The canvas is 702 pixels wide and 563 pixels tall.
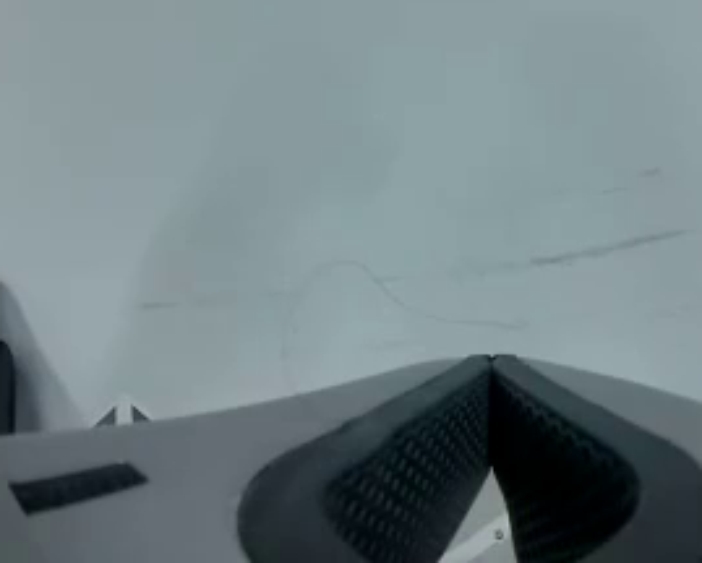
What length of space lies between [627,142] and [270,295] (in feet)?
2.21

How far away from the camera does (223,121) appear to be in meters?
0.70

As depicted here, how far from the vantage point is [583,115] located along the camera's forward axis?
1.721 ft

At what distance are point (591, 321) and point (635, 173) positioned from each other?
269 mm

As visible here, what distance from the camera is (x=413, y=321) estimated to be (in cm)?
66.6

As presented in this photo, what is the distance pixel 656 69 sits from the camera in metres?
0.47

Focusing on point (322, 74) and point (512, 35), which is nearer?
point (512, 35)

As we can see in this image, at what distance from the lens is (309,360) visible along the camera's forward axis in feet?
2.39

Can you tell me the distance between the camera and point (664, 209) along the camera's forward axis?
516 millimetres

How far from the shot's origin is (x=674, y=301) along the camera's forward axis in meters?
0.54

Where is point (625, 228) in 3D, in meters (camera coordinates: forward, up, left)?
(0.542, 0.068, -0.444)

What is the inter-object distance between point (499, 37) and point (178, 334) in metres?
0.80

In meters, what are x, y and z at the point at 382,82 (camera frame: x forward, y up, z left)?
(0.607, 0.328, -0.038)

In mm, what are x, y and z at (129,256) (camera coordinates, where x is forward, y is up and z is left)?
(802, 30, 440)

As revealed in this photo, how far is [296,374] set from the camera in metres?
0.74

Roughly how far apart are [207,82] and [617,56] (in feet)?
2.48

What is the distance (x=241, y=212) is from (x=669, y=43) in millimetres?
838

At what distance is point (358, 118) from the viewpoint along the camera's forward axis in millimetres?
629

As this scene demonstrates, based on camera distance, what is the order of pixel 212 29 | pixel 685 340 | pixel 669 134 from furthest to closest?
1. pixel 212 29
2. pixel 685 340
3. pixel 669 134

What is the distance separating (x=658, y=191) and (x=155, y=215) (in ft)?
3.02

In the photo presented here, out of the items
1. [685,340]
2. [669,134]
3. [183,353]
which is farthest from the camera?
[183,353]

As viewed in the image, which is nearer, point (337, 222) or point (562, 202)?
point (562, 202)

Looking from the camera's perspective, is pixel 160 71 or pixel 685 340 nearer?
pixel 685 340
